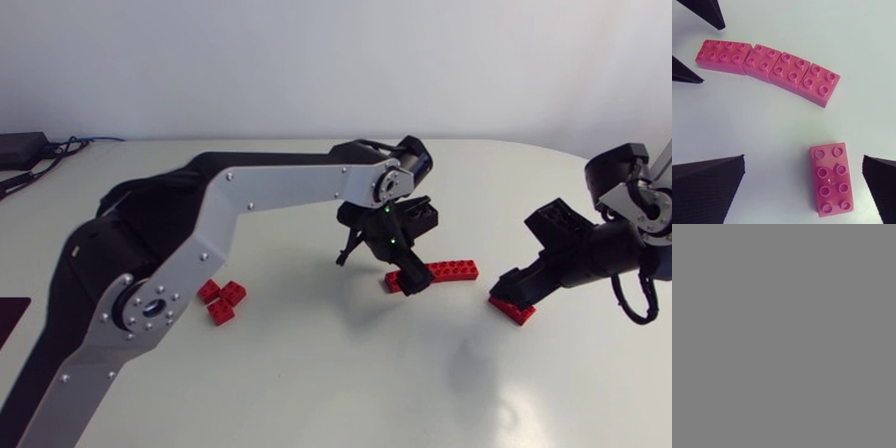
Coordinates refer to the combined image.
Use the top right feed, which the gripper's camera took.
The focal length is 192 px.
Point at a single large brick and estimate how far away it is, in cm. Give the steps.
Location: (834, 178)
Edges: (812, 182), (850, 177)
Apparent size = √((850 - 812)² + (182 - 177)²) = 38 px
Real size ≈ 3.2 cm
Distance = focal length × real size / apparent size = 192 × 3.2 / 38 = 16.2 cm
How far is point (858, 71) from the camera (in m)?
0.207
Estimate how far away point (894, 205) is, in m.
0.075
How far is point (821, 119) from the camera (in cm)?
19.0
